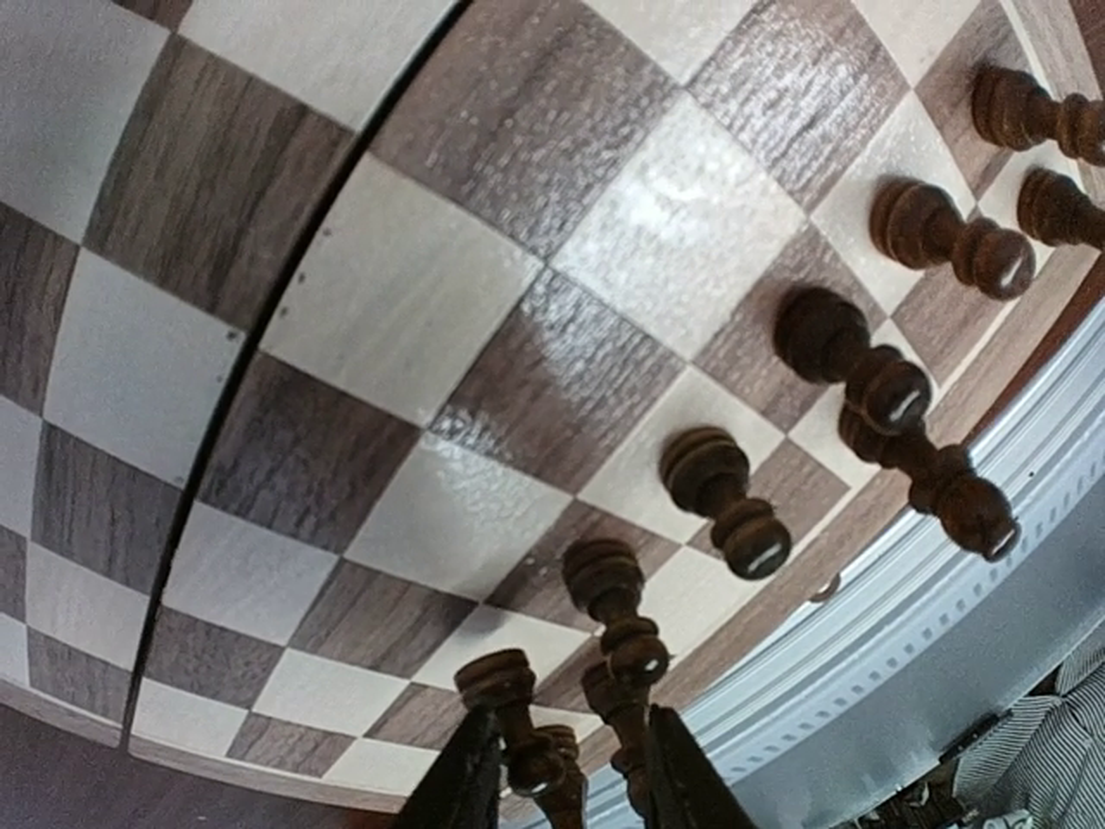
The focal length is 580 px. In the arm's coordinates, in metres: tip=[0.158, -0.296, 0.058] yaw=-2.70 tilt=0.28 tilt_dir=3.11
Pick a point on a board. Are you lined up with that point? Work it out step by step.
Board: at (397, 296)
Spot straight below the gripper: (540, 615)
Error right in the picture ≈ -0.019 m
Error up in the picture ≈ 0.071 m
Picture right, in the arm's axes = (cos(yaw), sin(yaw)) = (cos(-2.70), sin(-2.70)) = (-0.904, -0.427)
Picture up, in the arm's axes = (-sin(yaw), cos(yaw)) = (0.427, -0.904)
Move = error right * picture right + error up * picture up = -0.019 * (-0.904, -0.427) + 0.071 * (0.427, -0.904) = (0.047, -0.056) m
New position = tip + move = (0.158, -0.296) + (0.047, -0.056) = (0.205, -0.352) m
Length of the move = sqrt(0.047^2 + (-0.056)^2) = 0.073 m
Lined up (within 0.02 m)? 0.073 >= 0.02, so no
